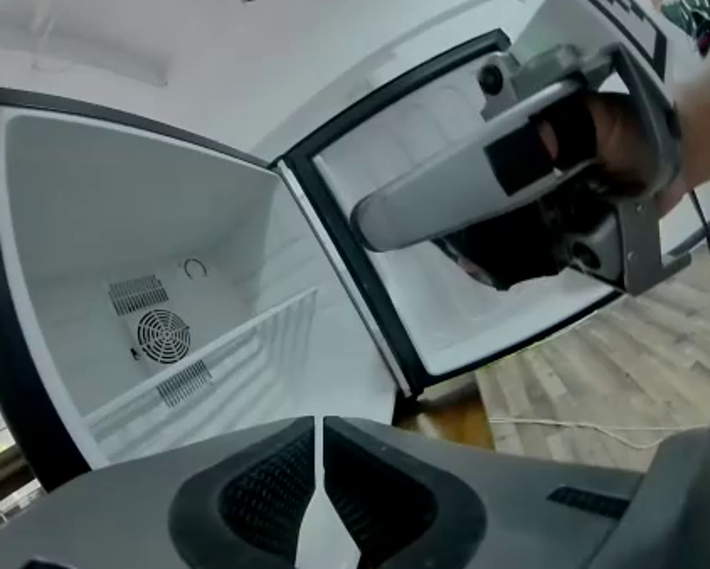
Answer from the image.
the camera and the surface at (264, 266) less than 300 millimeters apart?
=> No
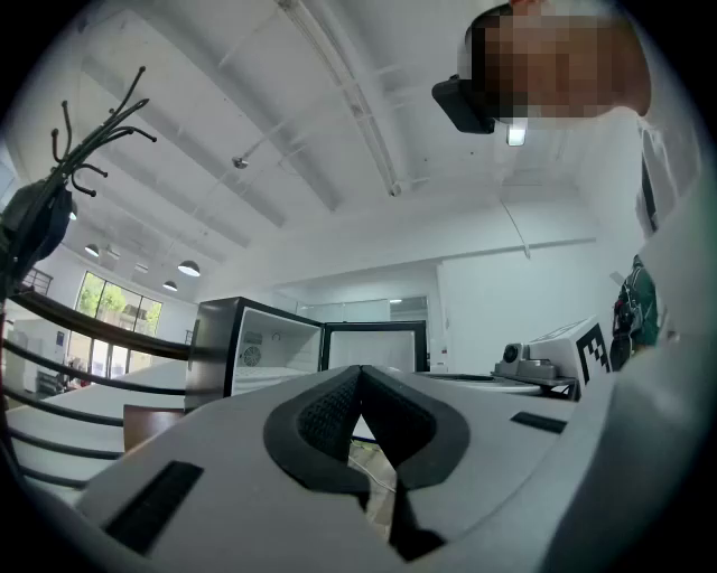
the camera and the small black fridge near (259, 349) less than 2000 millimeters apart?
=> Yes
